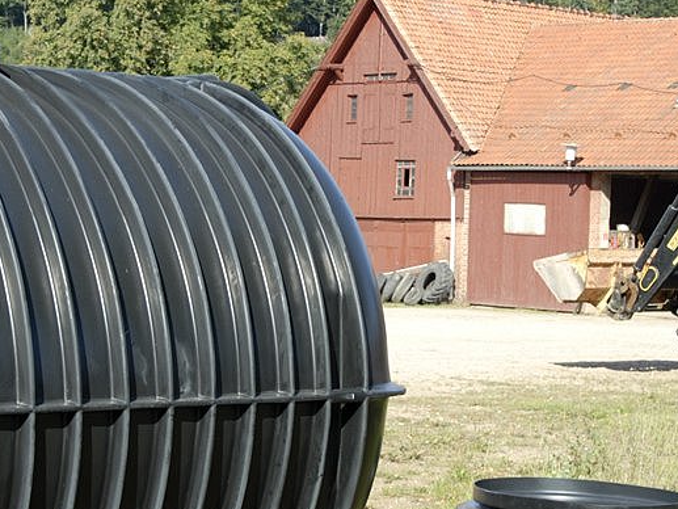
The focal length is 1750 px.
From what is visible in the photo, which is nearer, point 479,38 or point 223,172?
point 223,172

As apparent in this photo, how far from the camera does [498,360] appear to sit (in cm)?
2031

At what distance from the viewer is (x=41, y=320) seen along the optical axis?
17.3ft

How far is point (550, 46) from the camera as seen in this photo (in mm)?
38068

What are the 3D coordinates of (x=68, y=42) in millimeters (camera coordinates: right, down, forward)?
(-7710, -6042, 49859)

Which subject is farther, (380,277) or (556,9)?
(556,9)

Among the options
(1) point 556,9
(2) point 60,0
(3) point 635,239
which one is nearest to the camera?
(3) point 635,239

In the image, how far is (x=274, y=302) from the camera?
19.4 ft

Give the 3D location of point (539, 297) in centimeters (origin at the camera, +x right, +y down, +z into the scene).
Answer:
(381, 81, 3333)

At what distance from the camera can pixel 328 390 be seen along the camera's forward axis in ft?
19.6

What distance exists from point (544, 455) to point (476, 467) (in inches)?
25.7

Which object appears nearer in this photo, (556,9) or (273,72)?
(556,9)

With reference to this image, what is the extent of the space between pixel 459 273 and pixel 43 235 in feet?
98.7

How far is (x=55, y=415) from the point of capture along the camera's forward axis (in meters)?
5.21

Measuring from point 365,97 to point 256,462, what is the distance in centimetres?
3217

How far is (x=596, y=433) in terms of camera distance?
1291 cm

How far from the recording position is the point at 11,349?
16.9ft

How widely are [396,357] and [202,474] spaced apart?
1479 cm

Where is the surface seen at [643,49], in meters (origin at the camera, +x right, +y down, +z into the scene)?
(6.31, -4.26, 36.61)

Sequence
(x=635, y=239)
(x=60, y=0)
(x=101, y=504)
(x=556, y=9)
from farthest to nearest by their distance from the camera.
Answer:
(x=60, y=0) > (x=556, y=9) > (x=635, y=239) > (x=101, y=504)

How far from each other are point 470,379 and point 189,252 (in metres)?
12.2

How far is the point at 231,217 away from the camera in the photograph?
5988 millimetres

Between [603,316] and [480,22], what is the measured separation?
9.88 meters
